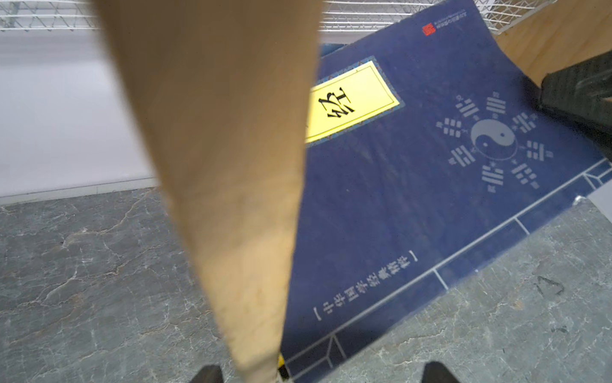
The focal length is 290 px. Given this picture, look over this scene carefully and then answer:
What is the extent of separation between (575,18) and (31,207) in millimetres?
689

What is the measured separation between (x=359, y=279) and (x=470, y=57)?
0.134m

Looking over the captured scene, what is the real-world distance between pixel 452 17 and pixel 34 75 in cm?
43.9

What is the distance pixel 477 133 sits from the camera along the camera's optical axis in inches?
5.53

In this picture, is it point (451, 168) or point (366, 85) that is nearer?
point (451, 168)

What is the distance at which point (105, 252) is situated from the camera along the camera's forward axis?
39.2 cm

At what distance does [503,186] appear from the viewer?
129 mm

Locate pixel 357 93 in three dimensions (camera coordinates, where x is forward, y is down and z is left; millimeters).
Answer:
(157, -48, -28)

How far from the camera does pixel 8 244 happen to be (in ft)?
1.271

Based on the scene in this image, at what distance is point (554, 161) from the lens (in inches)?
5.36

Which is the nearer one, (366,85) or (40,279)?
(366,85)

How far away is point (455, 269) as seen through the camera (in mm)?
121

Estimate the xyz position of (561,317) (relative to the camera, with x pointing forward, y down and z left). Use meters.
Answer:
(0.399, 0.173, -0.376)

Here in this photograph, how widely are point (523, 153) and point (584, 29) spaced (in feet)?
0.826

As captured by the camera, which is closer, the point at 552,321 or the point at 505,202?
the point at 505,202

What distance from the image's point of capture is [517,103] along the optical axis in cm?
15.0

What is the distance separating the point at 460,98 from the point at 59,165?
518mm

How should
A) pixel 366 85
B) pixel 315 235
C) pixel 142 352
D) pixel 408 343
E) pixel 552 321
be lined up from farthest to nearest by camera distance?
1. pixel 552 321
2. pixel 408 343
3. pixel 142 352
4. pixel 366 85
5. pixel 315 235

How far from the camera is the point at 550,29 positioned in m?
0.300

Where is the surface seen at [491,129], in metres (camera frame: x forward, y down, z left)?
(0.141, -0.028, -0.092)

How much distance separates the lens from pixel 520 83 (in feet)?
0.516

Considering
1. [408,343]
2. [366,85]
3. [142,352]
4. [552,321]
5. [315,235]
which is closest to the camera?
[315,235]

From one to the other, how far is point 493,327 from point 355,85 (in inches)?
15.61
